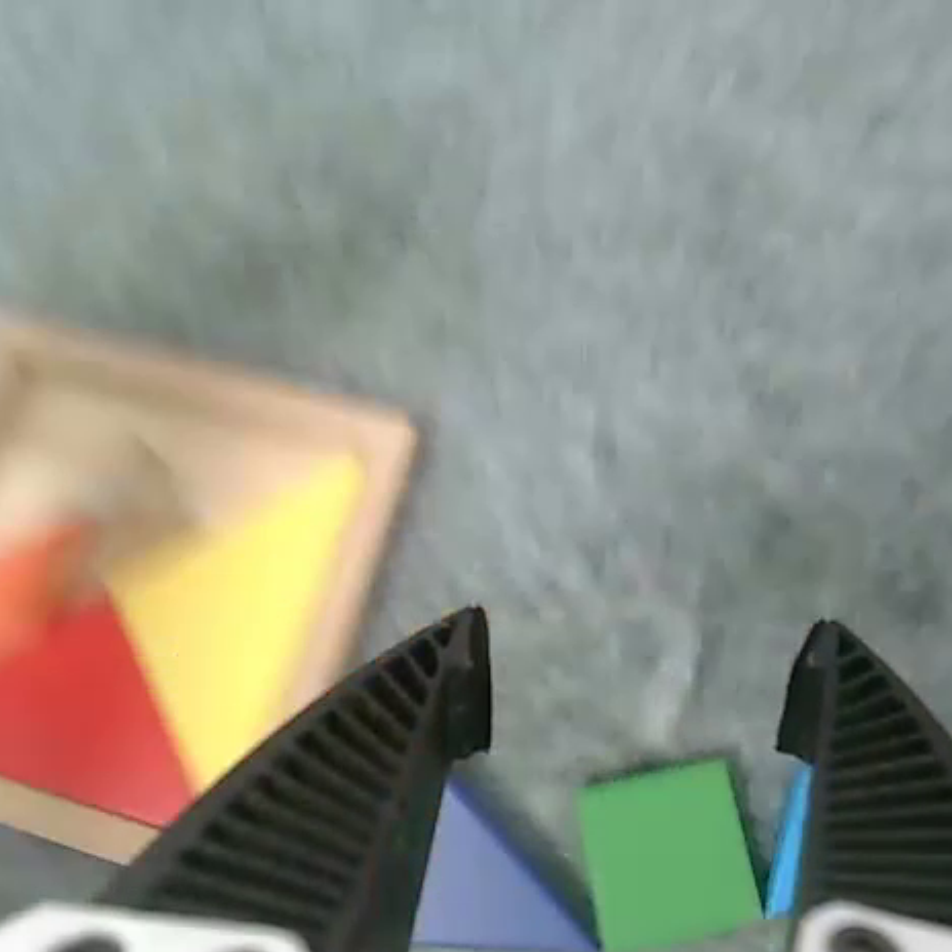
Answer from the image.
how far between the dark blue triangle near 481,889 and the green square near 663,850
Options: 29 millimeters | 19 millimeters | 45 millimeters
45 millimeters
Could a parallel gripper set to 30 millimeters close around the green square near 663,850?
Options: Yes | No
No
